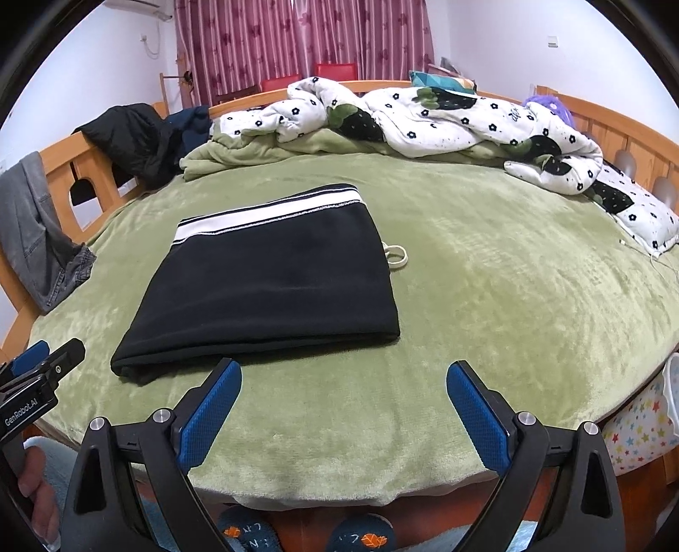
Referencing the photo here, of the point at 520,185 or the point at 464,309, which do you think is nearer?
the point at 464,309

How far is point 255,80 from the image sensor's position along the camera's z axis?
1670mm

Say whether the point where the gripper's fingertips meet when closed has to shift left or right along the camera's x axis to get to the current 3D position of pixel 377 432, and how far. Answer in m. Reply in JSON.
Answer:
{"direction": "right", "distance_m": 0.025}

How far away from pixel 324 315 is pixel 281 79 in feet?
7.834

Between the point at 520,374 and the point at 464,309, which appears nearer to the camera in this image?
the point at 520,374

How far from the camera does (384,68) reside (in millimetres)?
1729

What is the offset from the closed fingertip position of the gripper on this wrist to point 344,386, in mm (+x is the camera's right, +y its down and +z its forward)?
(-1, 46, 85)

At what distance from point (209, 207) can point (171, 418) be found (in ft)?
1.955

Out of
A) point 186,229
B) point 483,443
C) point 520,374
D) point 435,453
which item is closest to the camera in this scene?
point 483,443

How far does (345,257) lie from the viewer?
0.932 ft

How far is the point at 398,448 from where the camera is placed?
0.172 metres

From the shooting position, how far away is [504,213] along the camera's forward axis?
16.72 inches

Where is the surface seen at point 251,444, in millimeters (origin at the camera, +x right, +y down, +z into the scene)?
(-76, 126, 176)

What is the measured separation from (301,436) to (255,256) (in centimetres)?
21.2

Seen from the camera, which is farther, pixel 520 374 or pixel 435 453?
pixel 520 374

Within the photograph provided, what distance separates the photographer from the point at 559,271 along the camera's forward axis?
290mm

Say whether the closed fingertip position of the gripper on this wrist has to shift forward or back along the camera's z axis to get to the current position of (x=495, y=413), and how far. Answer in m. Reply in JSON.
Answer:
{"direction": "back", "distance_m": 0.061}

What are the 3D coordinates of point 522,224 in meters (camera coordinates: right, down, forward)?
(0.327, -0.119, 0.390)

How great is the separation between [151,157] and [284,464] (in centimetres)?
108.8

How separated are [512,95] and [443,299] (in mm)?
1793

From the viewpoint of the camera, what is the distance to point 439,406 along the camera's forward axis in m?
0.192

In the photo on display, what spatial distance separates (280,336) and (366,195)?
14.72 inches

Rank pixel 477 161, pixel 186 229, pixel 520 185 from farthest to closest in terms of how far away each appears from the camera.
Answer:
pixel 477 161, pixel 520 185, pixel 186 229

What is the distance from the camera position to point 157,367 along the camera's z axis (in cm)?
22.9

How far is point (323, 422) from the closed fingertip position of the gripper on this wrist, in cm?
9.5

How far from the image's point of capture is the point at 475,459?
0.155 metres

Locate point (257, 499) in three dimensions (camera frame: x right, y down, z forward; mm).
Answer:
(-68, 163, 147)
